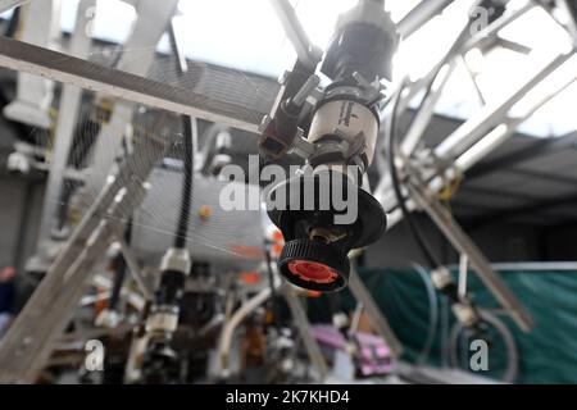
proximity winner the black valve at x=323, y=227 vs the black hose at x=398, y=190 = black valve
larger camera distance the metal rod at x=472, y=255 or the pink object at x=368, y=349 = pink object
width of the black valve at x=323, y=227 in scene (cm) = 9
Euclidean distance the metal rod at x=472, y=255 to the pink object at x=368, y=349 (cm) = 44
